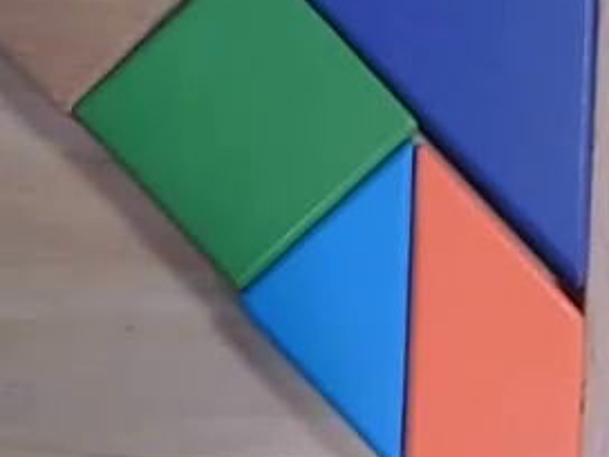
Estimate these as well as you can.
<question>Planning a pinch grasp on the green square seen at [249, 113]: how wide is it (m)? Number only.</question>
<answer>0.03</answer>
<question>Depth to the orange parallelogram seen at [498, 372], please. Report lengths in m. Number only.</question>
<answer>0.14</answer>
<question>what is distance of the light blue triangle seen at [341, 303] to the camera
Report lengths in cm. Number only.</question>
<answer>14</answer>
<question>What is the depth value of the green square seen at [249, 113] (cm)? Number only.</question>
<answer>14</answer>
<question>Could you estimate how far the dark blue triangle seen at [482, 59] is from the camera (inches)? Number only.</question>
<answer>6</answer>
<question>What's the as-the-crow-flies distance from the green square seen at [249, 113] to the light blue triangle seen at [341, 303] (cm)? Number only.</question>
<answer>3</answer>
